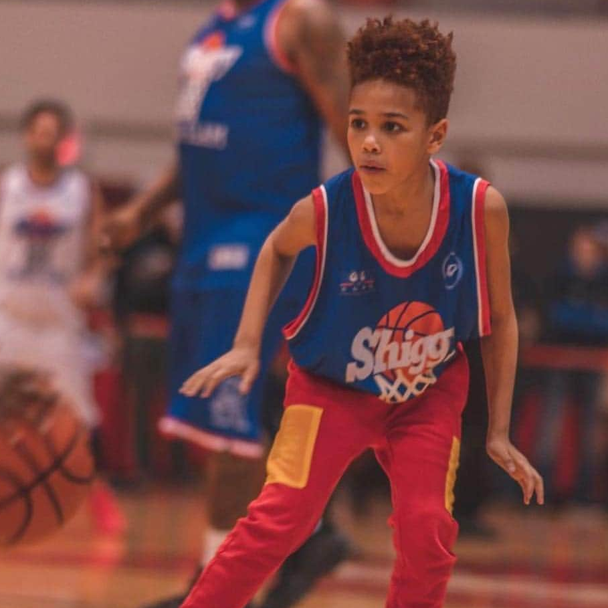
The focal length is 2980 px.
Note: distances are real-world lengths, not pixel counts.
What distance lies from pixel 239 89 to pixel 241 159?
0.69 ft

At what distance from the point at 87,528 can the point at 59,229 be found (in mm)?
1505

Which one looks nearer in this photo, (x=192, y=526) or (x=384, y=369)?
(x=384, y=369)

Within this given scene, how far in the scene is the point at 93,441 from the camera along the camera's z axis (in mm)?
15063

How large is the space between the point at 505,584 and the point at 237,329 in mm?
3397

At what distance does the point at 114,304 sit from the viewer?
19.0m

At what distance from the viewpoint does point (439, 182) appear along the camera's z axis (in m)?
6.44

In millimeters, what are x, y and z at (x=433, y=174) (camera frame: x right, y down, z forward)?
(282, -282, 6478)

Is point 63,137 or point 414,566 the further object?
point 63,137

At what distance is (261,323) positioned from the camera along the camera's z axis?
6.25m

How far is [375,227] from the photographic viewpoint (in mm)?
6366

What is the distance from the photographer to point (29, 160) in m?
14.1

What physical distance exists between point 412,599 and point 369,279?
27.3 inches

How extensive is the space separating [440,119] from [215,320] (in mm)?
2612

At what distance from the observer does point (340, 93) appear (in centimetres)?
872

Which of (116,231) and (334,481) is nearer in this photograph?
(334,481)

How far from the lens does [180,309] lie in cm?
918

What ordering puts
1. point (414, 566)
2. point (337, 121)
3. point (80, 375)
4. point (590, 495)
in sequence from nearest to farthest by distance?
point (414, 566) < point (337, 121) < point (80, 375) < point (590, 495)

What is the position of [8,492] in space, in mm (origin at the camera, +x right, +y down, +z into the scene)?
(-709, 452, 7158)

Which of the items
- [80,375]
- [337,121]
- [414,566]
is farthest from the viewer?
[80,375]

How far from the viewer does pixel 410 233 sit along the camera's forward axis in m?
6.40

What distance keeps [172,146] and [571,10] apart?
350cm

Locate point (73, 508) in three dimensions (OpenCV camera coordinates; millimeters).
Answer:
(-575, 510, 7435)
